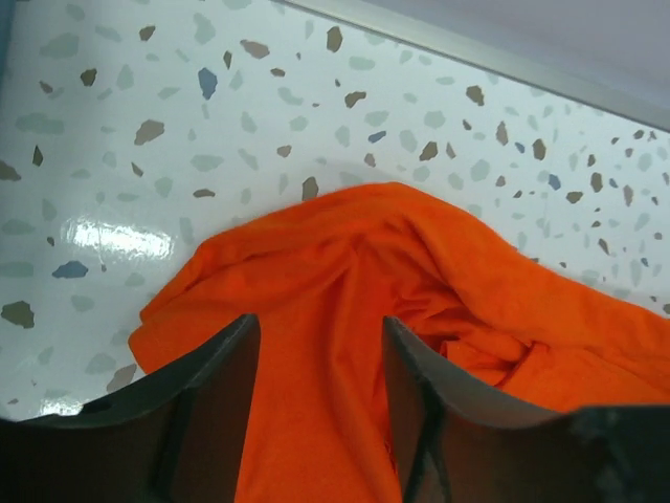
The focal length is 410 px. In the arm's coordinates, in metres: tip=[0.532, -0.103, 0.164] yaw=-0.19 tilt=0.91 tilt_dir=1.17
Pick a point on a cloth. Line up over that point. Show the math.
Cloth: pixel (345, 304)
Where the gripper would land: (277, 299)
Offset right in the picture ≈ 0.045 m
Offset up in the picture ≈ -0.003 m
Picture right, in the arm's axes = (cos(yaw), sin(yaw)) = (cos(-0.19), sin(-0.19)) = (0.982, -0.189)
Picture up, in the arm's axes = (-sin(yaw), cos(yaw)) = (0.189, 0.982)
Move = offset right × picture right + offset up × picture up = 0.045 × (0.982, -0.189) + (-0.003) × (0.189, 0.982) = (0.044, -0.011) m
Target = tip + move = (0.532, -0.103) + (0.044, -0.011) = (0.576, -0.114) m
Length of the move = √(0.044² + (-0.011)²) = 0.045 m
Lined up already (within 0.02 m)? 0.045 ≥ 0.02, so no
